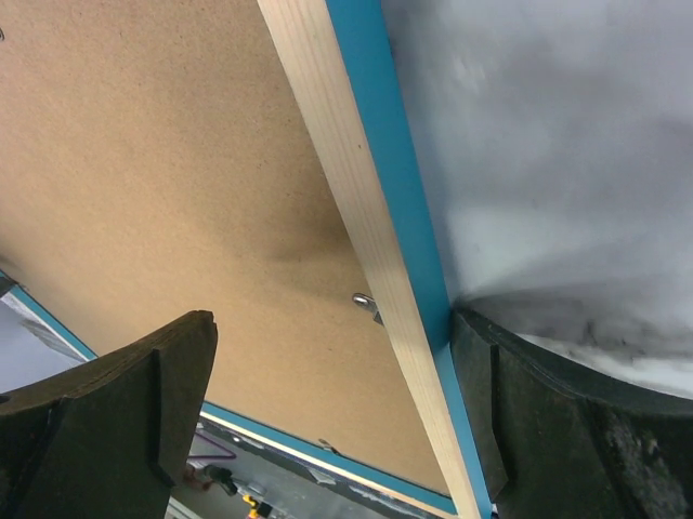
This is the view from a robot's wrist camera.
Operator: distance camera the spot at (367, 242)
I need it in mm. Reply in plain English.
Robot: The distance from the camera to the spot at (367, 242) is 117 millimeters.
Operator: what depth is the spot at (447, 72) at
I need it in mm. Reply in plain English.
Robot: The camera sees the spot at (447, 72) at a depth of 91 millimeters.
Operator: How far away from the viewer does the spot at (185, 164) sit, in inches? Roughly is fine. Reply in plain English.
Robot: The range from the camera to the spot at (185, 164) is 6 inches.
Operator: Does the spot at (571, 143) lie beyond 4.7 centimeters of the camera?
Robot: yes
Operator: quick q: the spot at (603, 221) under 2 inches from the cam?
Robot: no
